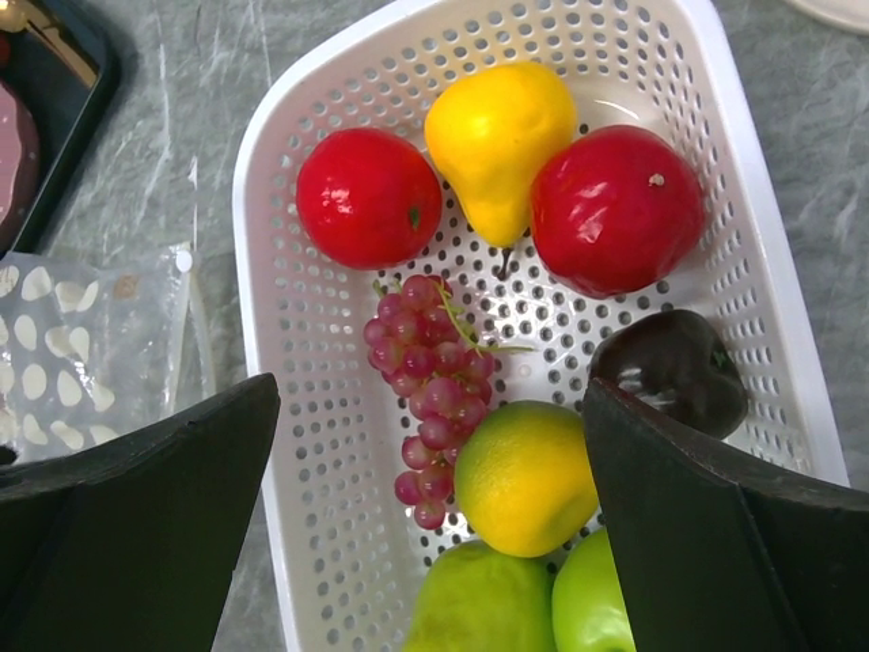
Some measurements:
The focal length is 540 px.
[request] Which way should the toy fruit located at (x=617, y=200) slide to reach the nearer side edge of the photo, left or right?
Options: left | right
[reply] right
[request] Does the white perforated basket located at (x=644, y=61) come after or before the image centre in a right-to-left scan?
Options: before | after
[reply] before
